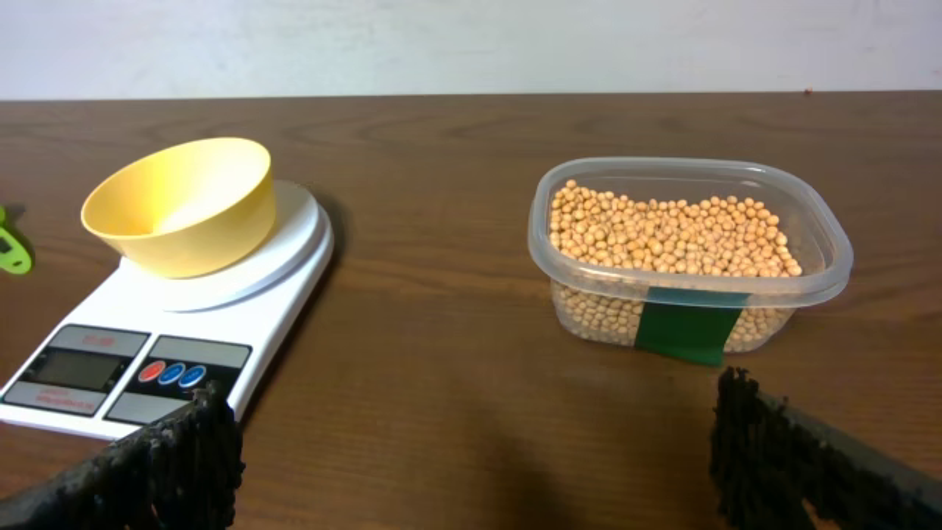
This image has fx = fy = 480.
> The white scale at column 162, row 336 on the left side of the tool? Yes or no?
Yes
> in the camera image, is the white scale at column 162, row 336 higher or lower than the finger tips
Higher
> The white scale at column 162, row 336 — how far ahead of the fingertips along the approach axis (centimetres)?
17.7 cm
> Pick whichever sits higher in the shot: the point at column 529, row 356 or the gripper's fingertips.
The point at column 529, row 356
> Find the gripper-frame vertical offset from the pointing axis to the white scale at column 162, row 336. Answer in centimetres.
Down by 9.4 cm
